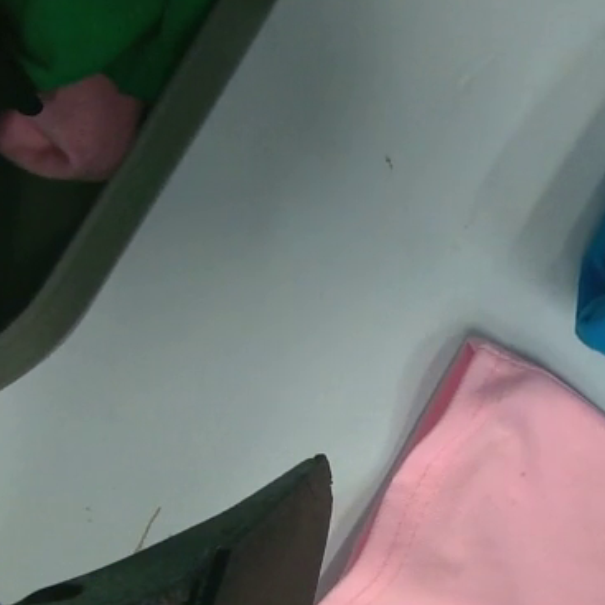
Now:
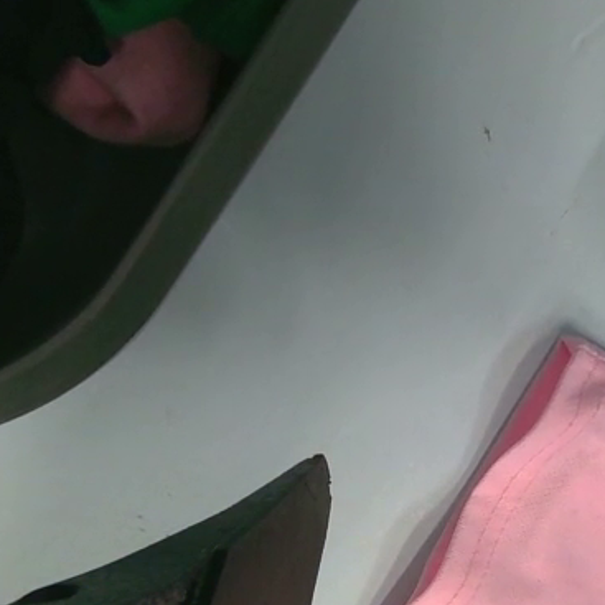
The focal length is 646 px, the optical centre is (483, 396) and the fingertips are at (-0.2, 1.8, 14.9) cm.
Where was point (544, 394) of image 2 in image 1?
[451, 389]
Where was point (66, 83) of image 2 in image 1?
[6, 130]
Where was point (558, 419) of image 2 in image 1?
[463, 411]
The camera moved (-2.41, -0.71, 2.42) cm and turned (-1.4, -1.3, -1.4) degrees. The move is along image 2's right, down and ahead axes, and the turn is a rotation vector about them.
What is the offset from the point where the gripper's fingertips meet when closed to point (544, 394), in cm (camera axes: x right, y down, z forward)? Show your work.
In image 1: (451, 389)
Lens distortion: small
Without the rotation = (451, 389) rotated by (1.4, 1.3, 1.4) degrees = (466, 373)
Parallax in x = 466 - 544 = -78 px
Pixels from centre = 466 - 483 = -17 px
Depth = (focal length · move right - pixels from centre · move ahead) / parallax = (646 · (-2.41) - (-17) · 2.42) / (-78) = (-1556.86 - (-41.14)) / (-78) = -1515.72 / (-78) = 19.4 cm
Right of the camera = (x - centre x) · depth / focal length = (544 - 483) · 19.4 / 646 = 1.8 cm
Down from the camera = (y - centre y) · depth / focal length = (394 - 396) · 19.4 / 646 = -0.1 cm
Offset = (right, down, depth) - fingertips = (1.8, -0.1, 19.4) - (-0.2, 1.8, 14.9) = (2.0, -1.9, 4.5) cm
Would the fingertips close on that exact spot? no
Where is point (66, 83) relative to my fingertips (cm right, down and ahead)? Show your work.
In image 1: (6, 130)
Lens distortion: small
Without the rotation = (6, 130) rotated by (1.4, 1.3, 1.4) degrees = (30, 104)
Parallax in x = 30 - 66 = -36 px
Pixels from centre = 30 - 483 = -453 px
Depth = (focal length · move right - pixels from centre · move ahead) / parallax = (646 · (-2.41) - (-453) · 2.42) / (-36) = (-1556.86 - (-1096.26)) / (-36) = -460.6 / (-36) = 12.8 cm
Right of the camera ≈ -8.4 cm
Down from the camera ≈ -6.3 cm
Offset = (right, down, depth) - fingertips = (-8.4, -6.3, 12.8) - (-0.2, 1.8, 14.9) = (-8.2, -8.1, -2.1) cm
Would the fingertips close on that exact spot? no
